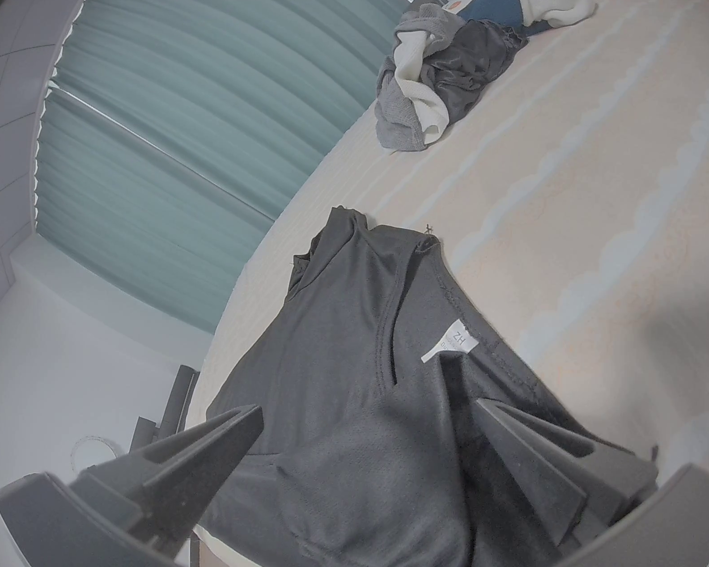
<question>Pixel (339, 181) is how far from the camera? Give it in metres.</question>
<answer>Around 0.524 metres</answer>
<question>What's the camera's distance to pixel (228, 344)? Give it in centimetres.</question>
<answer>Around 67.7 centimetres</answer>
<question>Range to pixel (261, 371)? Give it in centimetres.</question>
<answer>Around 31.7 centimetres</answer>
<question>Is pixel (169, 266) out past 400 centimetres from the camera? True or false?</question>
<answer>False</answer>
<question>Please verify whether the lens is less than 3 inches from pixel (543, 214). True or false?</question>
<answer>False</answer>
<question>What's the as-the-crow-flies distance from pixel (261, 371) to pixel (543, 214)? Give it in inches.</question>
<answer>Around 14.5 inches</answer>
